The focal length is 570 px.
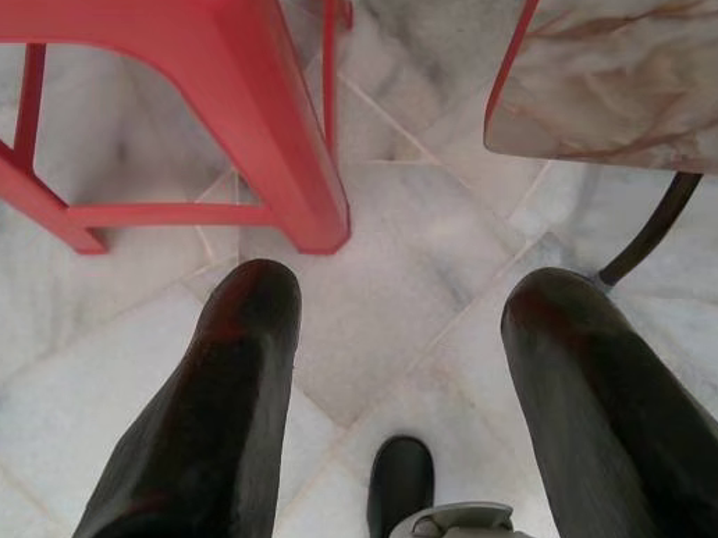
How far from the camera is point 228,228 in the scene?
68.6cm

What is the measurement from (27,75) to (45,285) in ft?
0.80

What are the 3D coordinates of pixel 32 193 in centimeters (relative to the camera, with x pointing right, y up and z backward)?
(-30.6, 7.0, -53.3)

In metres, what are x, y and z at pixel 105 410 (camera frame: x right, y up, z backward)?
(-0.295, -0.165, -0.657)

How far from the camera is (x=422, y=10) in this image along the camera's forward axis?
29.02 inches

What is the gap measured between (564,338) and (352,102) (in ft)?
2.21

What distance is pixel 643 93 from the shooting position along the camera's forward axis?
32.8 centimetres

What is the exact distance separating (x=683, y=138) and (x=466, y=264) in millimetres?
324

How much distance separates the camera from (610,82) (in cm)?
32.0

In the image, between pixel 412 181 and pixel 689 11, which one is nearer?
pixel 689 11

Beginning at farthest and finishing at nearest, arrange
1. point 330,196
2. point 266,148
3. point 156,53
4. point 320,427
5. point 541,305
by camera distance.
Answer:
point 320,427
point 330,196
point 266,148
point 156,53
point 541,305

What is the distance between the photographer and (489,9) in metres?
0.73

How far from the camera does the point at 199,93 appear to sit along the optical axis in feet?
1.10

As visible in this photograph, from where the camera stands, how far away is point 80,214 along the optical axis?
574mm

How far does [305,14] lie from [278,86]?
1.383 ft

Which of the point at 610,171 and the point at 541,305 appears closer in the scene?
the point at 541,305

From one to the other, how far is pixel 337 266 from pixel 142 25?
428 mm

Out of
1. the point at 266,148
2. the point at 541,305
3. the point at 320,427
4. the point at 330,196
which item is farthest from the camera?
the point at 320,427

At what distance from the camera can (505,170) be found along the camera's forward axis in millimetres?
696

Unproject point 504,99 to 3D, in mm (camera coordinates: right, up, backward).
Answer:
(90, 105, -352)

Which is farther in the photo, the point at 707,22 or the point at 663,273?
the point at 663,273

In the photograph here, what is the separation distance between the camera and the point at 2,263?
27.27 inches

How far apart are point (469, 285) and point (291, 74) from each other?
37.7 cm
